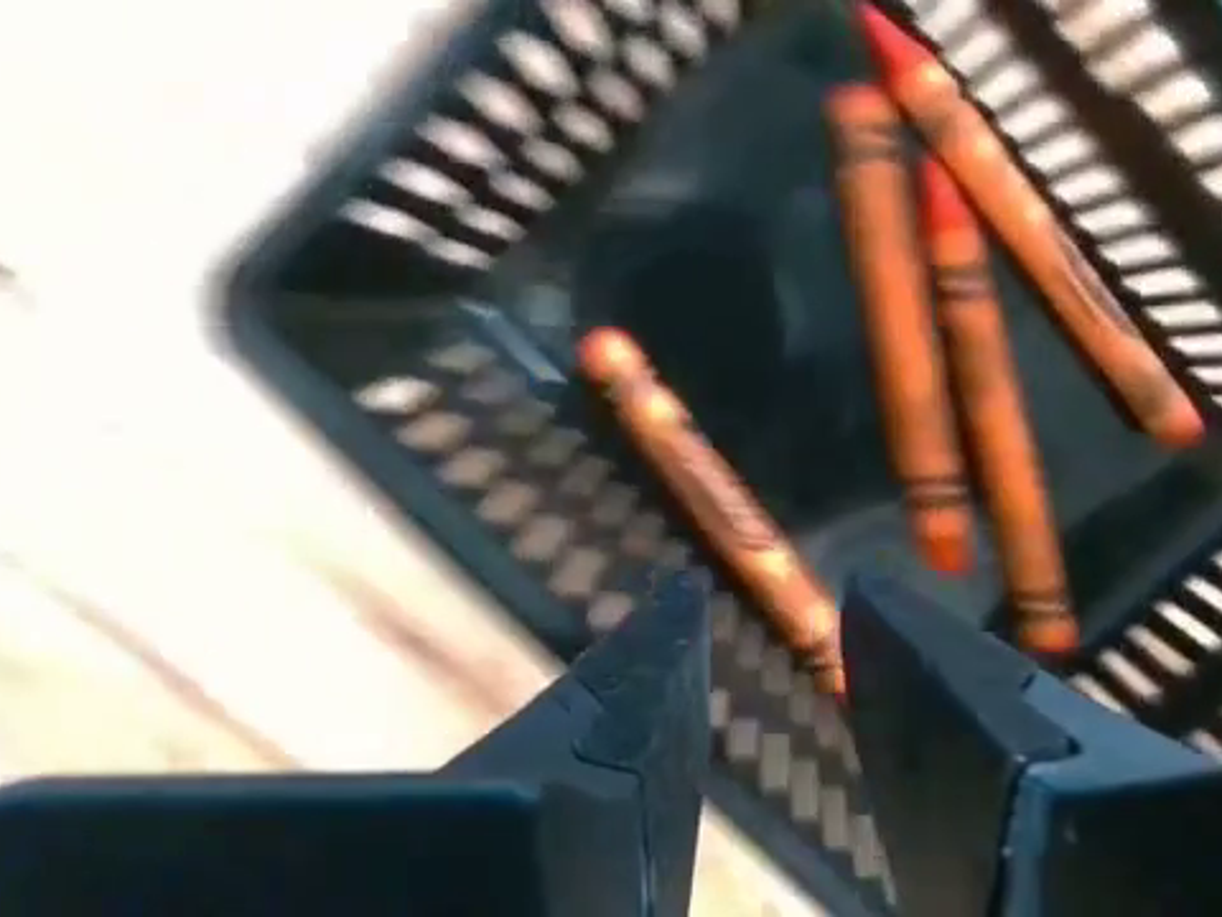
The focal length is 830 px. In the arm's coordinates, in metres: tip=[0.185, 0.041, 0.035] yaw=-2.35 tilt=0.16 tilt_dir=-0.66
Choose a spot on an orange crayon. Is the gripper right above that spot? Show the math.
Orange crayon: at (693, 497)
Spot straight below the gripper: (771, 517)
Offset right in the image ≈ -0.013 m
Offset up in the image ≈ 0.004 m
Image right, in the arm's axes = (cos(yaw), sin(yaw)) = (cos(-2.35), sin(-2.35)) = (-0.703, -0.711)
Image up, in the arm's axes = (-sin(yaw), cos(yaw)) = (0.711, -0.703)
Move = offset right × image right + offset up × image up = -0.013 × (-0.703, -0.711) + 0.004 × (0.711, -0.703) = (0.012, 0.006) m
New position = tip + move = (0.185, 0.041) + (0.012, 0.006) = (0.197, 0.047) m
Distance to move = √(0.012² + 0.006²) = 0.013 m
Lined up (within 0.02 m)? 0.013 < 0.02, so yes
